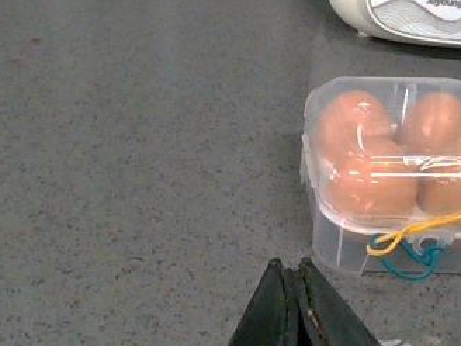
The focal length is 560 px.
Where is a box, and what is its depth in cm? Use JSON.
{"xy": [411, 156], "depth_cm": 25.4}
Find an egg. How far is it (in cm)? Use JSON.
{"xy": [354, 117], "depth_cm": 28.7}
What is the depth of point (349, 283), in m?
0.27
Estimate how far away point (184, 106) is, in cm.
40.6
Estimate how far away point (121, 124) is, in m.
0.38
